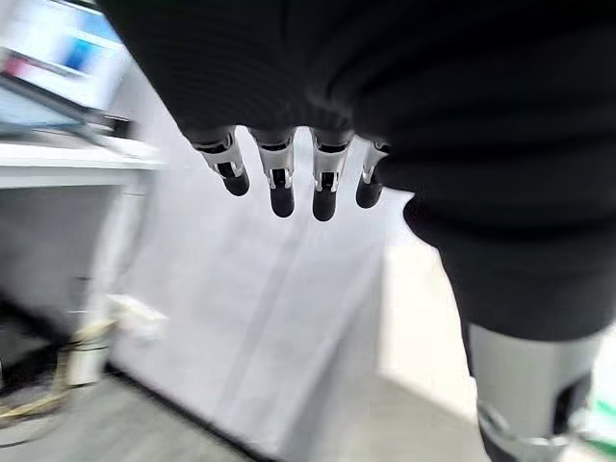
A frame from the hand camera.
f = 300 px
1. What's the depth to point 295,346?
0.768 m
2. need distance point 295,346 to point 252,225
0.326 m
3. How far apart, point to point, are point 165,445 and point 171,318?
0.338 m
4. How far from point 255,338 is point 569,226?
0.797 m
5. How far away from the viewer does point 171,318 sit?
0.834 m
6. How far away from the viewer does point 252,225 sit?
0.726 m
